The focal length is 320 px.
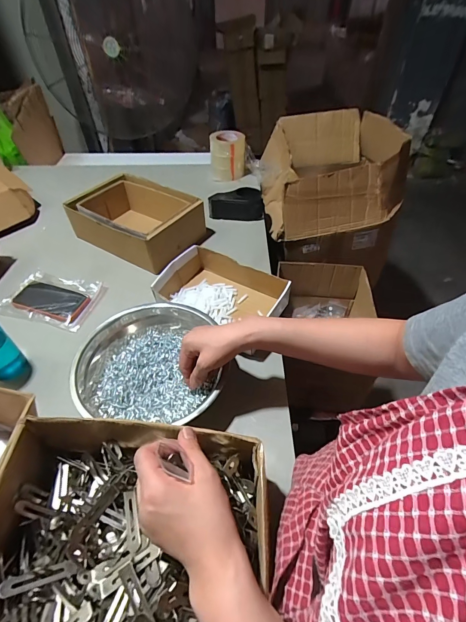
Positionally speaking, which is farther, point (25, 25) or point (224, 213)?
point (25, 25)

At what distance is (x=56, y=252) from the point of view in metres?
0.855

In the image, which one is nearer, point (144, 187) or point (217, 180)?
point (144, 187)

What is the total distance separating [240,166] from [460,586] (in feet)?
3.577

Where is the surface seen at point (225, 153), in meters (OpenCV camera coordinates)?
(-0.022, -0.482, 0.999)

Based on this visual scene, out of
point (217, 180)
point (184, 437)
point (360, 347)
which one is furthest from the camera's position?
point (217, 180)

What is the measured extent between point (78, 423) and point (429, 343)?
0.418 metres

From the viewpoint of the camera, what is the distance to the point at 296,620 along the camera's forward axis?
28.3cm

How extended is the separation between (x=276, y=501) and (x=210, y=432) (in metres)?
0.158

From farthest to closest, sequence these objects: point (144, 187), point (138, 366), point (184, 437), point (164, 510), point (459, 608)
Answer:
point (144, 187)
point (138, 366)
point (184, 437)
point (164, 510)
point (459, 608)

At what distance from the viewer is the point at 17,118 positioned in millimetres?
1120

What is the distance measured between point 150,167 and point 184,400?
0.941 metres

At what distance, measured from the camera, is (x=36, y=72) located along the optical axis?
1556 mm

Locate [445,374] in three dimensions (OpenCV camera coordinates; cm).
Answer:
(15.4, 4.6, 23.4)

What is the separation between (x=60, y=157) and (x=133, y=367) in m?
1.220

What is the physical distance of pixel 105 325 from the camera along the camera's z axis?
565 millimetres

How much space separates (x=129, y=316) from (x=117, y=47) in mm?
1331

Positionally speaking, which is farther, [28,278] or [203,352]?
[28,278]

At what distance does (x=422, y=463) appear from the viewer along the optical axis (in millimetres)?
184

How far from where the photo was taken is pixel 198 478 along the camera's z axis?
0.301 meters

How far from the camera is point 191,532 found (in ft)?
0.900

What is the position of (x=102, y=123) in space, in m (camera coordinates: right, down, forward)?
(-0.794, -1.141, 2.002)

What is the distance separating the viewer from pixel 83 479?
441 mm
